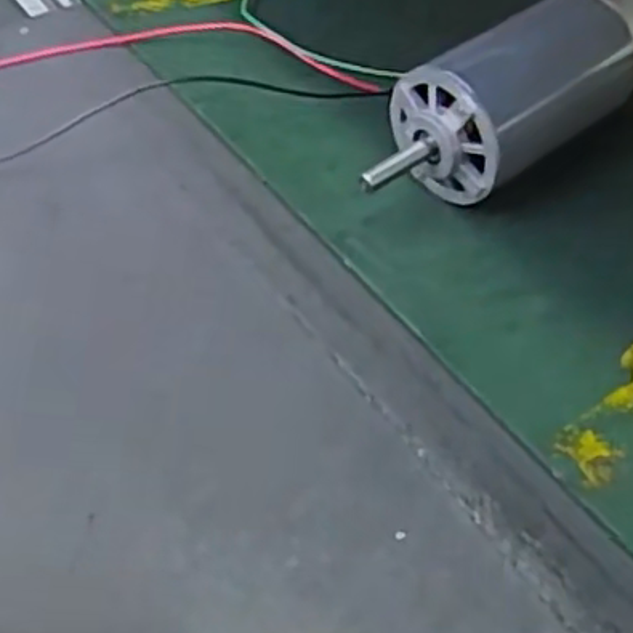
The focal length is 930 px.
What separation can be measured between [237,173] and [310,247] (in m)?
0.074

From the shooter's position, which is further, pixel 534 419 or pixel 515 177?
pixel 515 177

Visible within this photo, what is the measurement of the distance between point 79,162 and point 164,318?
14.7 cm

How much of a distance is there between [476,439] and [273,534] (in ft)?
0.328

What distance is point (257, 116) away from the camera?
60.5 cm

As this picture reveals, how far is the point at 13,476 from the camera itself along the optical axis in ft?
1.422

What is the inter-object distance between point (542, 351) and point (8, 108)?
1.287ft

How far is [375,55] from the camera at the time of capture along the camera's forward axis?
2.114 ft

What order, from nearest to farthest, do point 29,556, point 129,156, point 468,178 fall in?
1. point 29,556
2. point 468,178
3. point 129,156

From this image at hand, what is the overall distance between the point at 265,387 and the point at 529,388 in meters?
0.126

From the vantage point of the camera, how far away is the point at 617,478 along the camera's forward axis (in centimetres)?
40.2

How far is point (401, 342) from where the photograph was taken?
1.501 feet

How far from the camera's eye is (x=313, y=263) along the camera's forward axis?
0.499m

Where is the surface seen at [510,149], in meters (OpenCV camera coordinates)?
(0.109, -0.094, 0.517)

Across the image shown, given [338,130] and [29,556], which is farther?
[338,130]

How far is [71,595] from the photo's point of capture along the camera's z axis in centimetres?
39.2

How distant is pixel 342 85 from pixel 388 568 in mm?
345

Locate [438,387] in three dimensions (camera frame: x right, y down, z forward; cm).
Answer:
(5.8, 3.3, 43.9)

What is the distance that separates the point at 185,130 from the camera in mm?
575

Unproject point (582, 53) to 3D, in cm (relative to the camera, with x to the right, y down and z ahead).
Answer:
(15.8, -15.6, 54.0)

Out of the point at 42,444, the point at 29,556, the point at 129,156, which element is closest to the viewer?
the point at 29,556

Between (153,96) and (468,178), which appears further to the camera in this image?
(153,96)

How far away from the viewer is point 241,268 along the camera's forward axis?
508 millimetres
